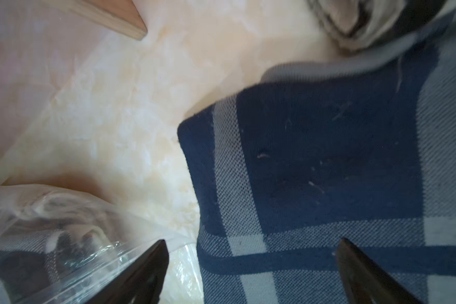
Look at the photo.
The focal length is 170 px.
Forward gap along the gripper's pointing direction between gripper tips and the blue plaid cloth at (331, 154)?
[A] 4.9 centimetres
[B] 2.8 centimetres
A
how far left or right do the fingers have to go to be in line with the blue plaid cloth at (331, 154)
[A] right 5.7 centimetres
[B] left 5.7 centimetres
A
